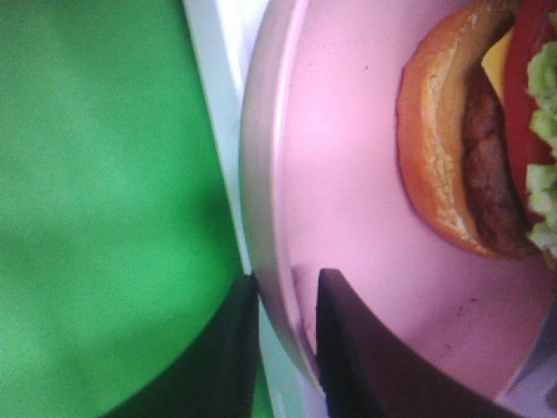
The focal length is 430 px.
Operator: Pixel <211, 380> from pixel <132, 337>, distance? Answer in millimetres. Leave out the unit.
Robot: 111
Operator: What's the difference between how far pixel <36, 14> is and how far pixel <353, 371> is from the camera? Answer in millimetres. Leave out the unit.
Robot: 74
Operator: Pixel <211, 380> and pixel <132, 337>: which is further from the camera?
Robot: pixel <132, 337>
Operator: Find the depth of pixel <31, 77>. Answer in millimetres. Leave out the unit.
Robot: 147
Operator: Looking at this photo, what's the depth of pixel <439, 155>? Answer in millimetres. Leave out the unit.
Robot: 157
Operator: Can you tell how far pixel <14, 15> is from the camera? Answer in millimetres. Leave out the unit.
Robot: 144
Operator: Tell me the distance between pixel <14, 15> and pixel <439, 155>. Answer in millimetres. Leave out the unit.
Robot: 152
